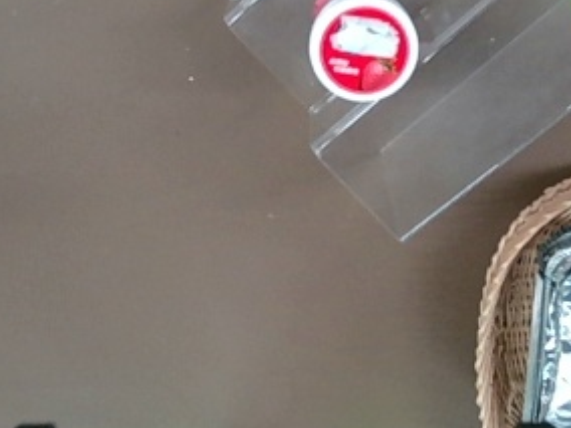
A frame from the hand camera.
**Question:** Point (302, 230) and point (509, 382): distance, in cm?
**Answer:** about 21.2 centimetres

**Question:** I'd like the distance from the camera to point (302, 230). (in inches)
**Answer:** about 24.4 inches

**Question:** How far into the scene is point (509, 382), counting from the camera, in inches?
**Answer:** about 25.0 inches

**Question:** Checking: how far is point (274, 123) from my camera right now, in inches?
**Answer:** about 23.0 inches

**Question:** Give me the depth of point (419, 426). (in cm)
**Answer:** about 70.3 centimetres

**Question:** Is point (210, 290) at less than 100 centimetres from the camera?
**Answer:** yes

